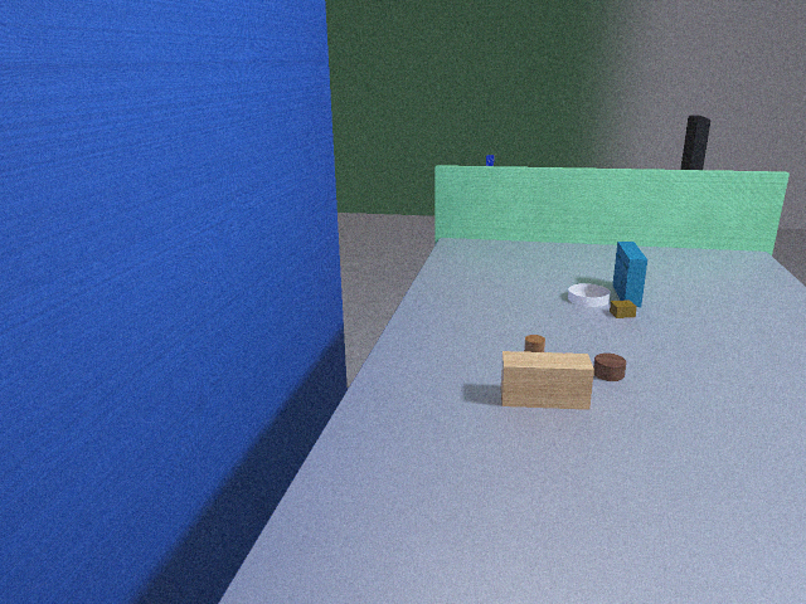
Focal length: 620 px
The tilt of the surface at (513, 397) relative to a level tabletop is 90 deg.
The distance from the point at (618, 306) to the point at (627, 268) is 2.9 in.
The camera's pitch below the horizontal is 22 deg.
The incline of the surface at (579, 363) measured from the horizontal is 1 deg.
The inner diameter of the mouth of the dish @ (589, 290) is 2.7 in.
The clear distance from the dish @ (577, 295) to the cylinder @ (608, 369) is 8.8 in.
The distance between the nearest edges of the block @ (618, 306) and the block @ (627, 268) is 0.7 in.
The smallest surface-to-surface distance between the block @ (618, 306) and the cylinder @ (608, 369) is 7.2 in.
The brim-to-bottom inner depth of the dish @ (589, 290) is 0.6 in.
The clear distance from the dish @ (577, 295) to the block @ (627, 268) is 0.8 in.
